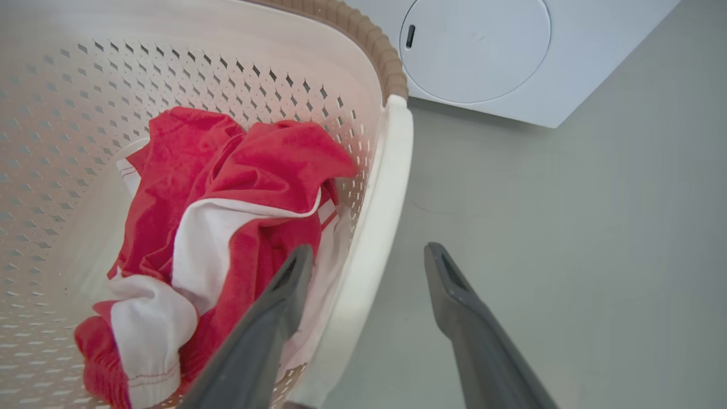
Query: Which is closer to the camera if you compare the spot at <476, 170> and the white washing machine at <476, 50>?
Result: the white washing machine at <476, 50>
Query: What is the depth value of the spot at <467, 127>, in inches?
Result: ~12.1 in
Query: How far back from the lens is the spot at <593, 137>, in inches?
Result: ~11.8 in
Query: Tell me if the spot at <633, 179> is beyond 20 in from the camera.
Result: no
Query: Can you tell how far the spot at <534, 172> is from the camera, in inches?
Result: ~11.3 in
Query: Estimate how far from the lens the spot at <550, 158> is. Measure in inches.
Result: ~11.5 in
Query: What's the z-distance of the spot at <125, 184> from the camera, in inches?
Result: ~9.2 in
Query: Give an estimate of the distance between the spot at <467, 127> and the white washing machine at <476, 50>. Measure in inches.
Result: ~3.3 in
